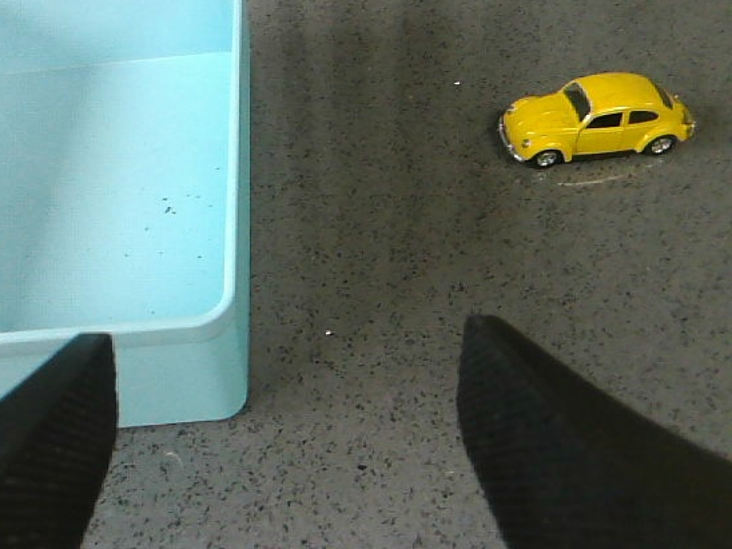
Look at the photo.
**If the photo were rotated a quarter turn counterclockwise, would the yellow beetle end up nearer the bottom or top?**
top

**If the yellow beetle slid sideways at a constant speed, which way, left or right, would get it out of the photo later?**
left

